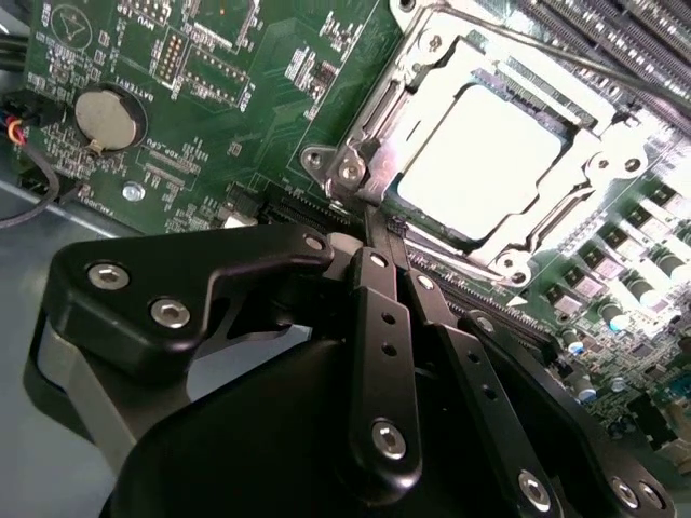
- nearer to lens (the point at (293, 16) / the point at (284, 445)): the point at (284, 445)
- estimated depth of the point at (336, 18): 12.7 cm
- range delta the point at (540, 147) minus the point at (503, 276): -3.4 cm
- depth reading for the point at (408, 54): 12.6 cm
